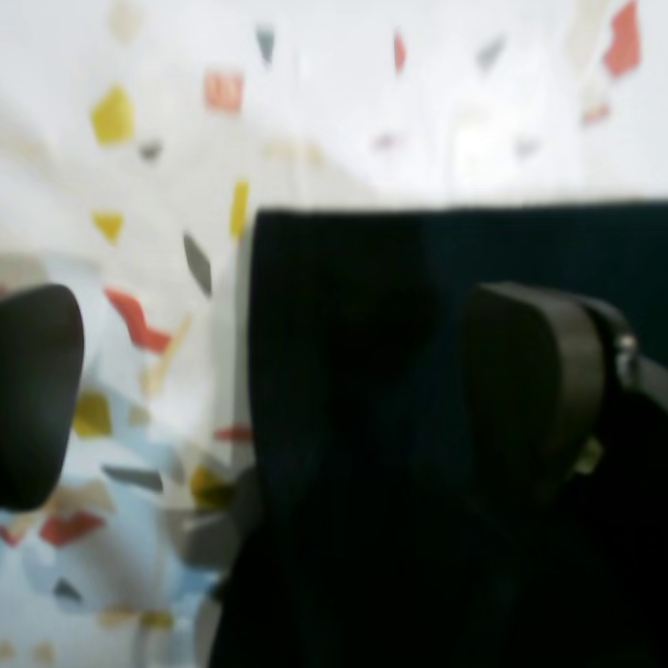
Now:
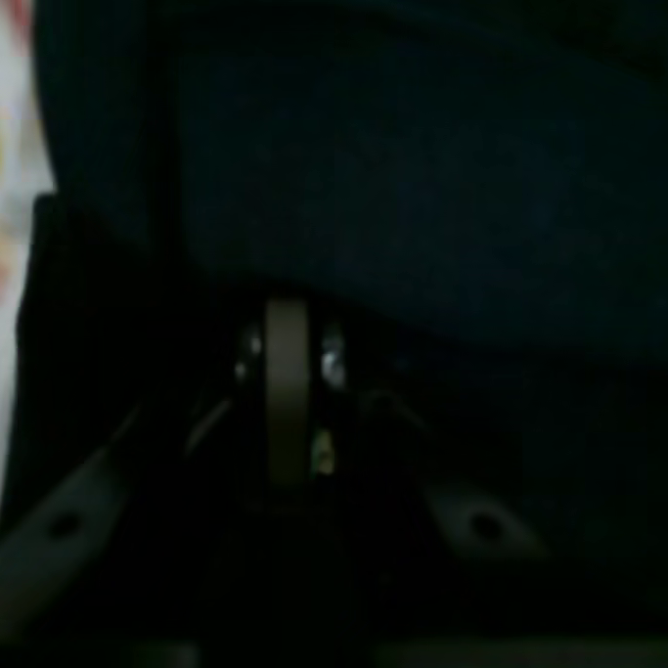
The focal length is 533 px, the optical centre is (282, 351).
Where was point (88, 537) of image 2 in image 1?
on the gripper
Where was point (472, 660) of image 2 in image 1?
on the gripper
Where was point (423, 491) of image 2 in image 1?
on the gripper
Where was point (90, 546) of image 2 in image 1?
on the gripper
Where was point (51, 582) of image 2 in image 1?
on the gripper
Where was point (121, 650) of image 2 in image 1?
on the gripper
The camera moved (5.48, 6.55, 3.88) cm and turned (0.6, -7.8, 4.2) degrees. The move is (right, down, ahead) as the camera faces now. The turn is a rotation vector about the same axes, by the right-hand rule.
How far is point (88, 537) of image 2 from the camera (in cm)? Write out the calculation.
Match in image 1: it moves with the camera, so can't triangulate
Estimated depth ~ 6.1 cm
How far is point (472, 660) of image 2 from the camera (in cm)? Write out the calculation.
Match in image 1: it moves with the camera, so can't triangulate
Estimated depth ~ 3.8 cm
